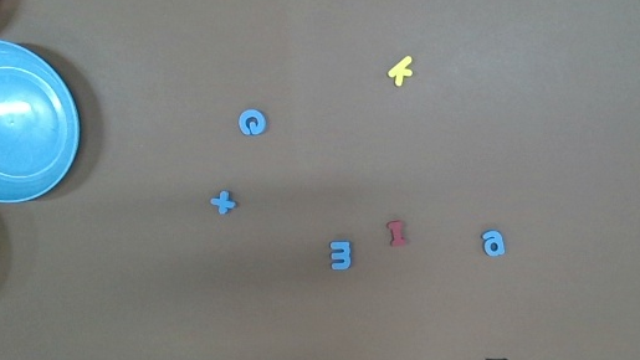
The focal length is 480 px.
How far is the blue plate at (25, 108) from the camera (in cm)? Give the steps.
True size ≈ 18.7 cm
Edges: (26, 50), (26, 200)
Apparent size = 200 - 50 = 150 px
Depth = focal length · true size / apparent size = 480 · 18.7 / 150 = 59.8 cm
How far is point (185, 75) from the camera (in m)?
0.593
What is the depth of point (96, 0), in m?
0.581
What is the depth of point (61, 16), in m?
0.586
